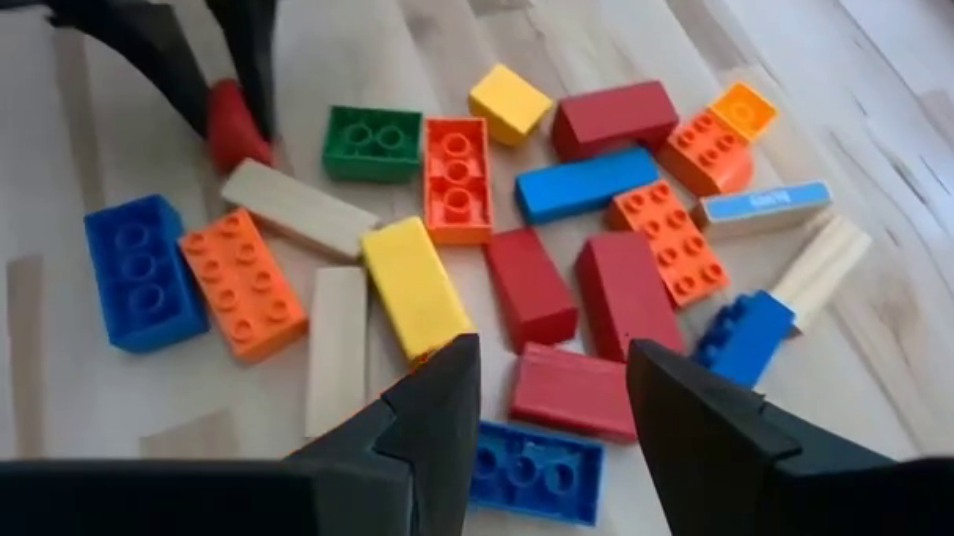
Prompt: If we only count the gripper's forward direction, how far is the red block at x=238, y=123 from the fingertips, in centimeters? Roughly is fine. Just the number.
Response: 16

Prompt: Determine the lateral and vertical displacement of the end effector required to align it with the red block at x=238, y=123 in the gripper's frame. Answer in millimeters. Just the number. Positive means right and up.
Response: -142, 37

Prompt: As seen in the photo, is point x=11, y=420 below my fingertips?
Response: yes

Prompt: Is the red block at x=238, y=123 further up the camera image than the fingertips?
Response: yes

